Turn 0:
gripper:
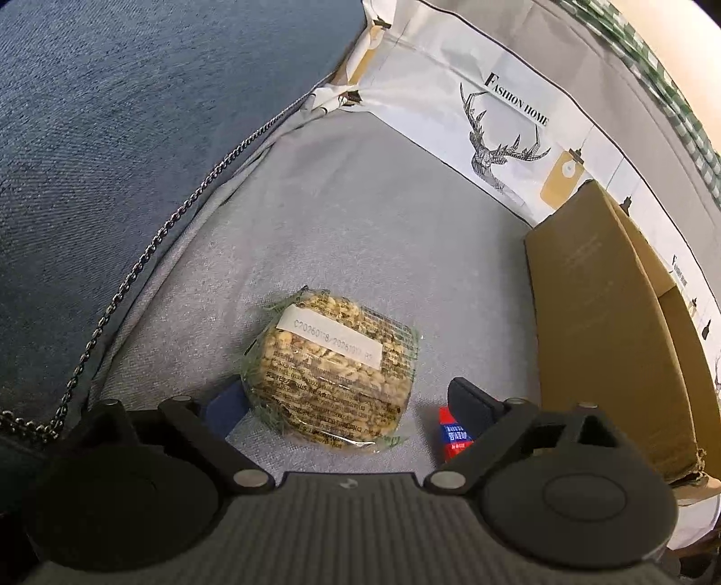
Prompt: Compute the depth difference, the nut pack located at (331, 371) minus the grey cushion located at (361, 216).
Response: Approximately -5.4 inches

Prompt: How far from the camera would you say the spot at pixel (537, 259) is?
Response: Approximately 13.9 inches

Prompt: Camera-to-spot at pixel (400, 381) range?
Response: Approximately 5.5 inches

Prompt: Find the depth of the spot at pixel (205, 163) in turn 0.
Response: Approximately 6.1 inches

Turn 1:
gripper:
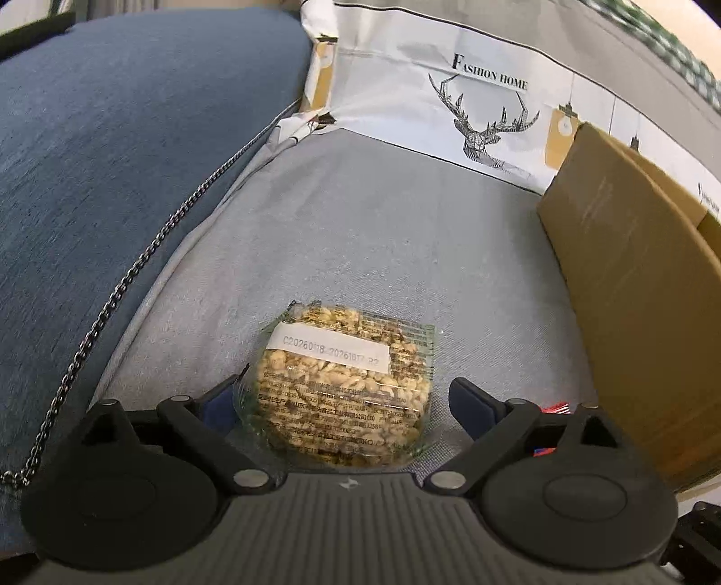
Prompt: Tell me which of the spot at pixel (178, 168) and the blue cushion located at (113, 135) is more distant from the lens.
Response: The spot at pixel (178, 168)

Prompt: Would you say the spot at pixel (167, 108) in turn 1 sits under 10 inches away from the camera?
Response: Yep

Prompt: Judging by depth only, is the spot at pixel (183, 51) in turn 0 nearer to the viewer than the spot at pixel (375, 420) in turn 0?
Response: Yep

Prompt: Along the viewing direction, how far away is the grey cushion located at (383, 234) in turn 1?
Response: Approximately 10.2 inches

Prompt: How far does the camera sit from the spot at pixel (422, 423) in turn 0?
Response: Approximately 7.4 inches

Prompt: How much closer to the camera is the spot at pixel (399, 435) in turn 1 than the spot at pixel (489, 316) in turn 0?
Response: 6.2 inches

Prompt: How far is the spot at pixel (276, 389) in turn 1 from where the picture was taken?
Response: Approximately 4.7 inches

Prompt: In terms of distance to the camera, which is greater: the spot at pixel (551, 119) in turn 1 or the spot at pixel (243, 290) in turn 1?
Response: The spot at pixel (551, 119) in turn 1

